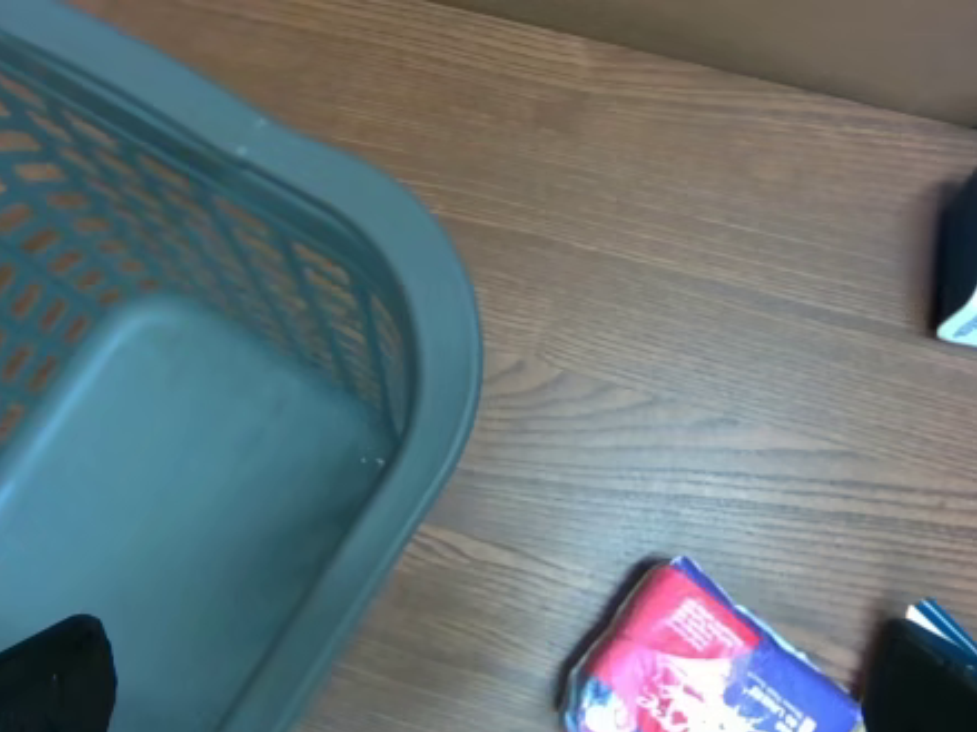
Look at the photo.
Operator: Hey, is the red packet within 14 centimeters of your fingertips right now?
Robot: No.
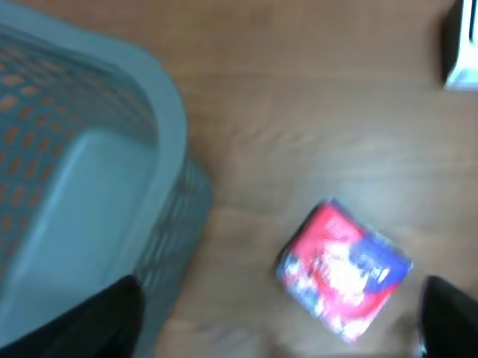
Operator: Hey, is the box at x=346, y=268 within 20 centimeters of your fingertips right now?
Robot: No.
